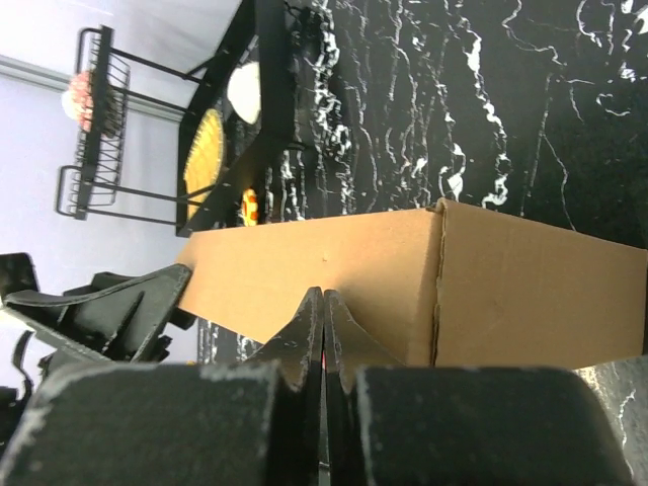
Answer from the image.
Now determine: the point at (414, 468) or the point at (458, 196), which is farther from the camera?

The point at (458, 196) is deeper.

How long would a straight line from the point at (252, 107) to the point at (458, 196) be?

About 0.406 m, straight-line.

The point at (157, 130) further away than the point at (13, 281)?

yes

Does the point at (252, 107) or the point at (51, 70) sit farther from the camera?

The point at (51, 70) is farther.

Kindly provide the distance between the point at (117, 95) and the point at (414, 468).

Roughly 0.795 m.

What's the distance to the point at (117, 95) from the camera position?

I'd estimate 0.677 m.

